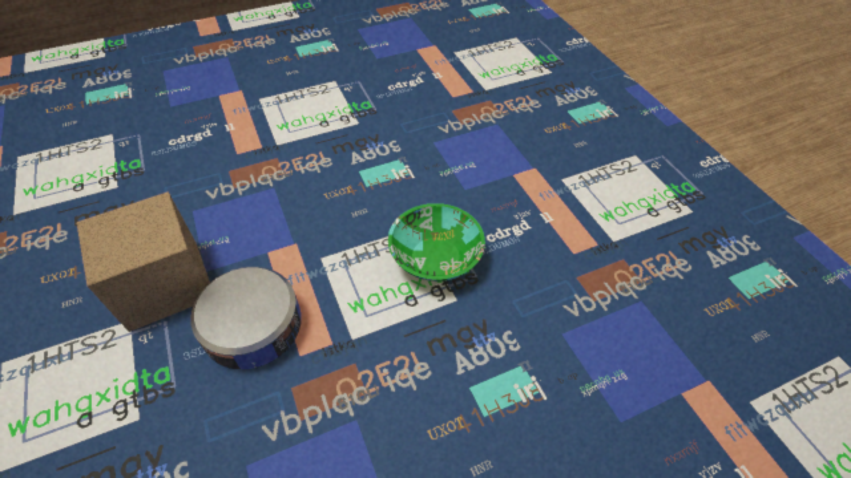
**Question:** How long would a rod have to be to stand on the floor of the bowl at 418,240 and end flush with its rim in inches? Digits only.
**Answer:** 1.0

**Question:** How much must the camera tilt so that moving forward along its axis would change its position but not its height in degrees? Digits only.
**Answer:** 51

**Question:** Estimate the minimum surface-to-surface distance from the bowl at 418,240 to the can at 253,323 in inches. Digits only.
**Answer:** 3.5

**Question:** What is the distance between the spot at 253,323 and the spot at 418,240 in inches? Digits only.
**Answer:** 6.8

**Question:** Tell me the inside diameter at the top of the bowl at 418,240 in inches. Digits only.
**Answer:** 3.3

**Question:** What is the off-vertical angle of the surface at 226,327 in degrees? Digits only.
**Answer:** 90

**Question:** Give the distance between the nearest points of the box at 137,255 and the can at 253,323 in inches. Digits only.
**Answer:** 0.3

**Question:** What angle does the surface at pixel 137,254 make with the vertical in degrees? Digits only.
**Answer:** 90

